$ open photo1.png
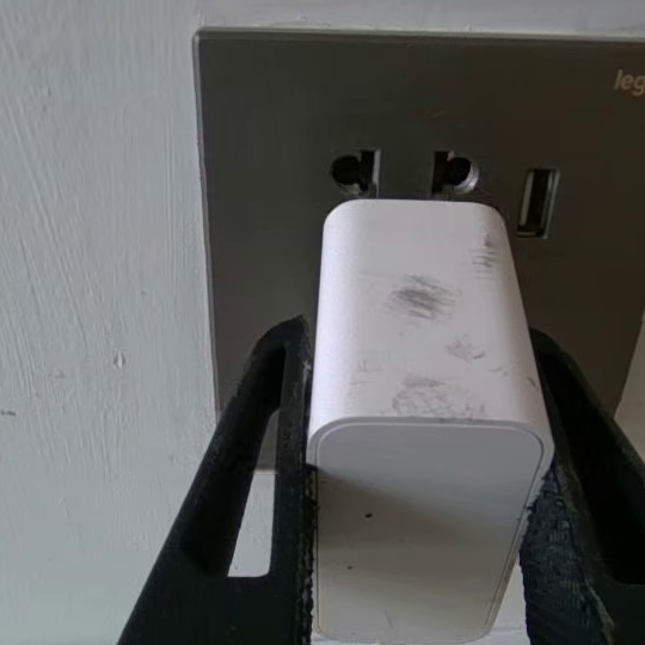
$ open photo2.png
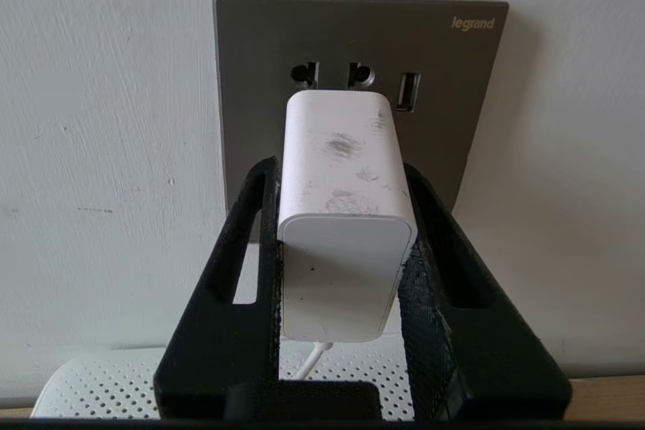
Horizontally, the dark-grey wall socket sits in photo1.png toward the right.
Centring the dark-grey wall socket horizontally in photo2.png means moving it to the left.
